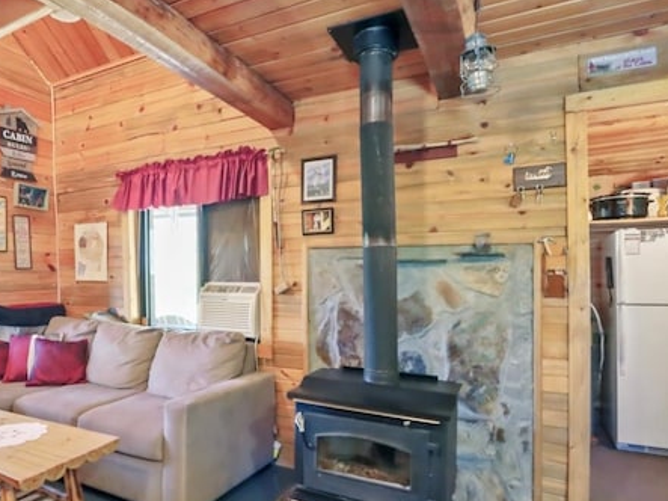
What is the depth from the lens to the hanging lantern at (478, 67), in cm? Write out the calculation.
Edges: (477, 31), (477, 94)
True size across the line of sight ≈ 24.4 cm
Size in pixels = 94 - 31 = 63 px
Focal length ≈ 460 px
Distance from the camera = focal length × true size / size in pixels = 460 × 24.4 / 63 = 178.2 cm
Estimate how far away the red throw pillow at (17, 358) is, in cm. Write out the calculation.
Edges: (20, 335), (14, 382)
True size across the line of sight ≈ 34.6 cm
Size in pixels = √((20 - 14)² + (382 - 335)²) = 47 px
Distance from the camera = focal length × true size / size in pixels = 460 × 34.6 / 47 = 338.6 cm
